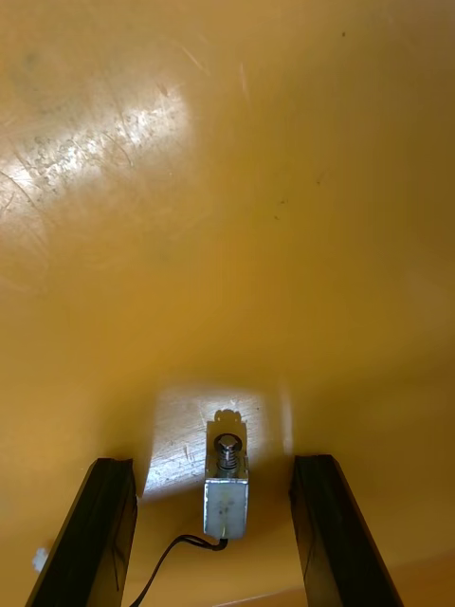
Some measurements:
Query: Between the yellow bin at pixel (237, 190) and pixel (408, 432), what's the distance?
Options: 2 cm | 7 cm | 4 cm | 1 cm
Result: 7 cm
Query: distance from camera to pixel (193, 417)?
Options: 9 cm | 4 cm
Result: 9 cm
Query: What's the as-the-crow-flies distance from pixel (322, 26) to pixel (193, 417)?
Options: 5 cm | 26 cm | 8 cm | 15 cm
Result: 8 cm
Query: What depth does the camera see the yellow bin at pixel (237, 190) at?
Options: 14 cm | 7 cm | 27 cm | 4 cm
Result: 7 cm
Query: How far does pixel (14, 311) lie from the point of view of this shot?
Options: 4 cm | 17 cm | 8 cm
Result: 8 cm
Query: Give me the range from the camera to pixel (99, 238).
Options: 1 cm | 4 cm | 8 cm | 2 cm
Result: 8 cm
Query: In this picture, how far from the camera is pixel (416, 106)?
Options: 7 cm | 13 cm
Result: 7 cm
Query: I'm wondering how far pixel (99, 238) is from pixel (416, 106).
Options: 1 cm | 6 cm | 3 cm | 14 cm
Result: 6 cm
